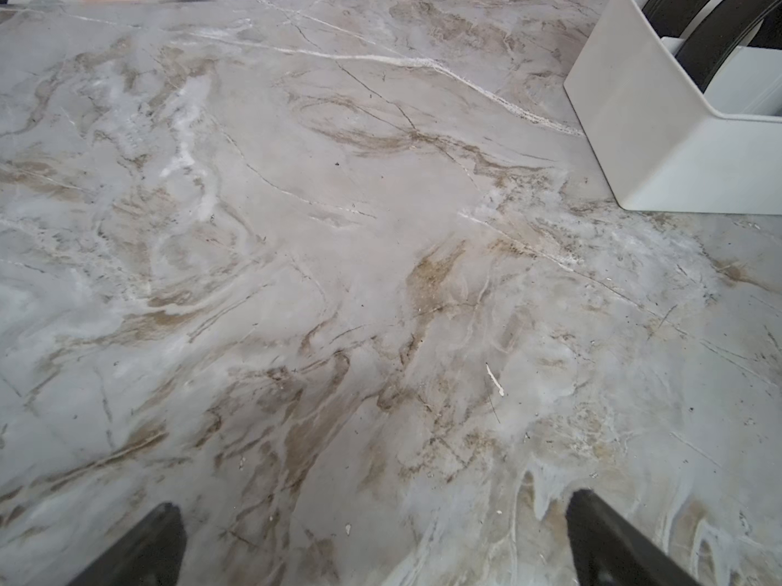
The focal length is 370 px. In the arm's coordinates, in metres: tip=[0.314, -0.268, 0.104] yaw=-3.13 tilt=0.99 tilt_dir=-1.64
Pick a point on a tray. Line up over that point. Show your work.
Tray: at (699, 159)
Where the gripper would land: (337, 527)
Gap right in the image ≈ 0.233 m
Gap up in the image ≈ 0.203 m
Image right, in the arm's axes = (cos(yaw), sin(yaw)) = (cos(-3.13), sin(-3.13)) = (-1.000, -0.012)
Image up, in the arm's axes = (-sin(yaw), cos(yaw)) = (0.012, -1.000)
Move = gap right * image right + gap up * image up = 0.233 * (-1.000, -0.012) + 0.203 * (0.012, -1.000) = (-0.231, -0.206) m
Target = tip + move = (0.314, -0.268) + (-0.231, -0.206) = (0.083, -0.474) m
Length of the move = sqrt((-0.231)^2 + (-0.206)^2) = 0.310 m
Already lined up (within 0.02 m)? 0.310 >= 0.02, so no
